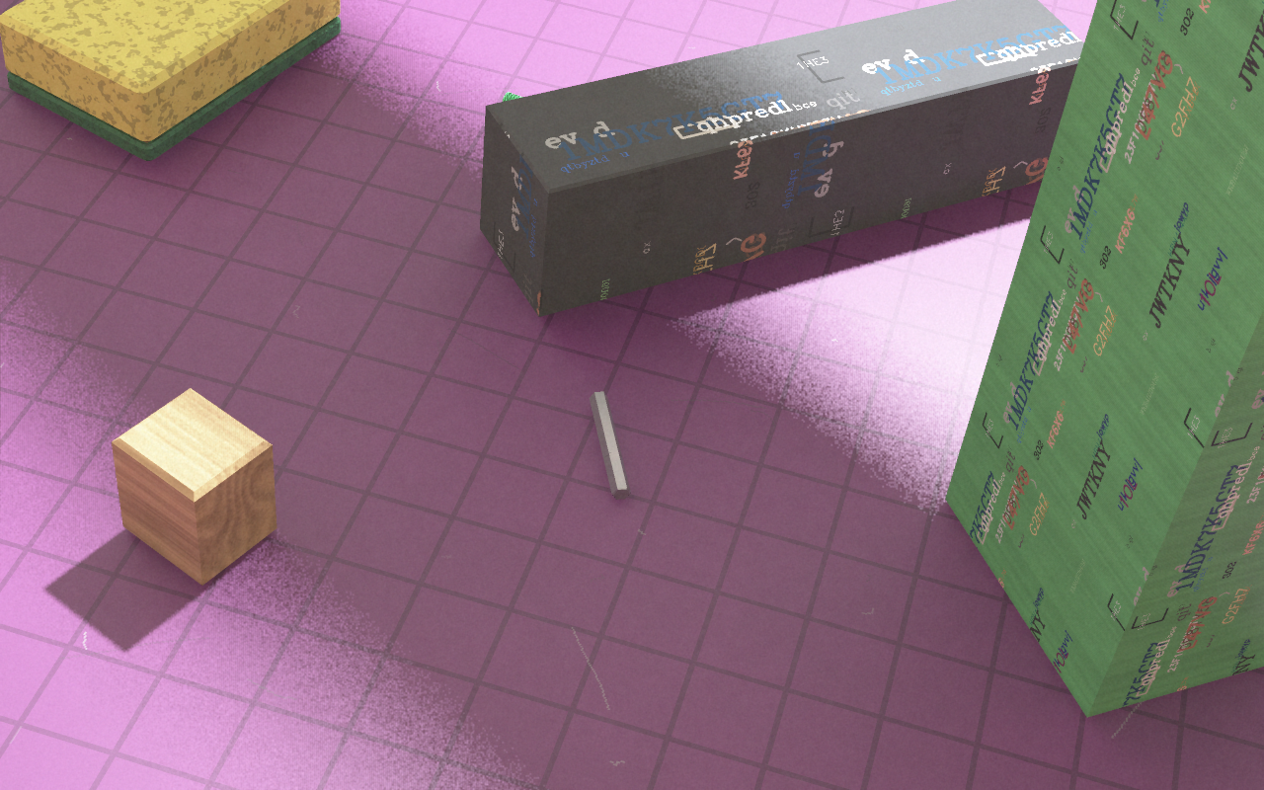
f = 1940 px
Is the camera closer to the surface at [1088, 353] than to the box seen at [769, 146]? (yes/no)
Yes.

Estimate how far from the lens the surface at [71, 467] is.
48.6 cm.

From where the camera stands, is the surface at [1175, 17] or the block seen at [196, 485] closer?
The surface at [1175, 17].

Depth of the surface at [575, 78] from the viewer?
62.3 cm.

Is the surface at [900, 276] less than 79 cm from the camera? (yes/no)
Yes.

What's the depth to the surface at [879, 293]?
56.2 cm.

